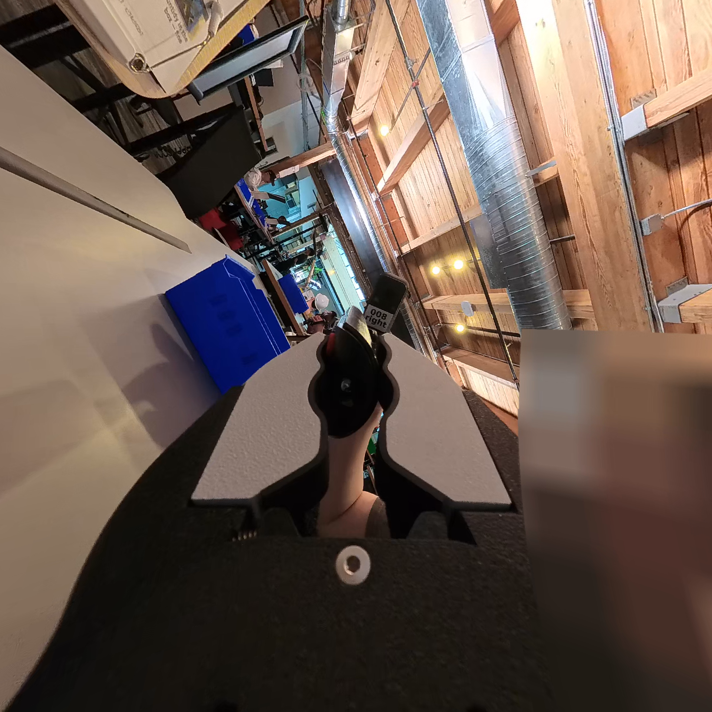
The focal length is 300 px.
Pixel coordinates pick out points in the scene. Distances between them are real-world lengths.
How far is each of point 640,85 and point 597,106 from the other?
0.351 m

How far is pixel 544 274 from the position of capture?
8.010 feet

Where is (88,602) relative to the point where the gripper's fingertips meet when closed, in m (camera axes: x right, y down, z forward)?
(-0.042, 0.047, -0.097)

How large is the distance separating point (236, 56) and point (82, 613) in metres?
0.953

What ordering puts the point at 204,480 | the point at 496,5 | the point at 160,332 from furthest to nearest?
1. the point at 496,5
2. the point at 160,332
3. the point at 204,480

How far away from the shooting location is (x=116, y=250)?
0.351m

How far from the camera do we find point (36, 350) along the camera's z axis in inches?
7.72

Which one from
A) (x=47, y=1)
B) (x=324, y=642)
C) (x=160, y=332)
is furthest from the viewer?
(x=47, y=1)

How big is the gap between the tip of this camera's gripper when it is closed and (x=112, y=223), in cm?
40.4

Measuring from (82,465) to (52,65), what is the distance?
3.328m

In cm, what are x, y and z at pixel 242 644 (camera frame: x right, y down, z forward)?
(-1.5, 3.9, 4.1)

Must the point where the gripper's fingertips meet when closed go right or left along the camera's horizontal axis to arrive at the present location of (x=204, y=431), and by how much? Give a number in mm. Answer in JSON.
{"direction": "left", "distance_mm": 39}

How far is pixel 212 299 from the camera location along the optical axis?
0.418 m

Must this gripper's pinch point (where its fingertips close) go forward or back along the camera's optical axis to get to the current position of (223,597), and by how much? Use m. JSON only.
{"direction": "back", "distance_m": 0.099}

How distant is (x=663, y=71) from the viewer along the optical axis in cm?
182.6

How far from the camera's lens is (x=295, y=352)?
11.2 cm

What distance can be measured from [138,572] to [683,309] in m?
3.016

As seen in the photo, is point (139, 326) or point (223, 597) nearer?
point (223, 597)

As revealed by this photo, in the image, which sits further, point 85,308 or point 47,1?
point 47,1

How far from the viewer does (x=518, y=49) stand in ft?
8.455

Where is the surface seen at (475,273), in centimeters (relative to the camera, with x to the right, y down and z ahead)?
(188.6, -131.1, 472.5)

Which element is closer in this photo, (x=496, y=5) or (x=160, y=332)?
(x=160, y=332)

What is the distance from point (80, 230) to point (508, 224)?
275.8 cm

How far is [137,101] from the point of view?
2.257 meters

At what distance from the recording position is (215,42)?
26.0 centimetres

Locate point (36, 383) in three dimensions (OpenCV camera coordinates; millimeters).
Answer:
(-199, 17, 187)

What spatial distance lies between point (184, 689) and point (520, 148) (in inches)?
116.56
